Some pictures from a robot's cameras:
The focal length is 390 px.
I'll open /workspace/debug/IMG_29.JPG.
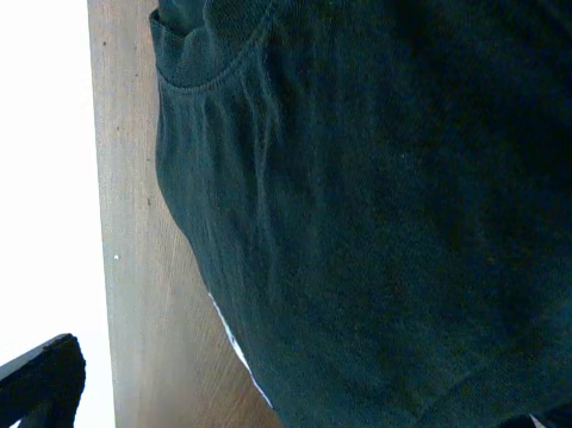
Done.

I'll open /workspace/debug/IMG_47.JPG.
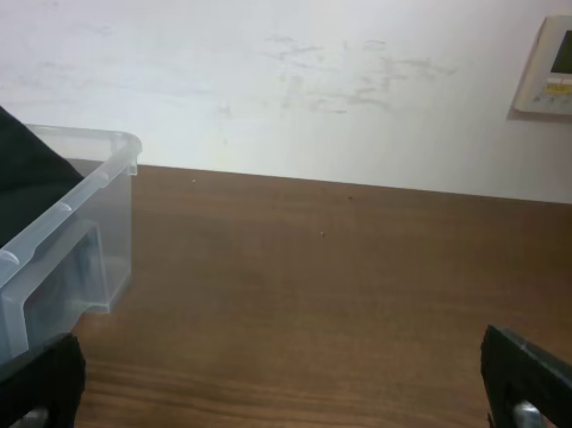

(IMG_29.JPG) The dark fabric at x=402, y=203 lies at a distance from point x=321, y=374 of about 5.0 centimetres.
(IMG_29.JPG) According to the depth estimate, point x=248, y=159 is 10.2 centimetres from the camera.
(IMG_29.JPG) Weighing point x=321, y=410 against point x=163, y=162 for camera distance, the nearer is point x=321, y=410.
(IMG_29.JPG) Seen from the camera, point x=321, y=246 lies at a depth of 8.6 centimetres.
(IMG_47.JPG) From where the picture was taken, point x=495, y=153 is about 60.2 centimetres away.
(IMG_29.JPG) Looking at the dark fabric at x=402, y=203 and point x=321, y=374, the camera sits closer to the dark fabric at x=402, y=203.
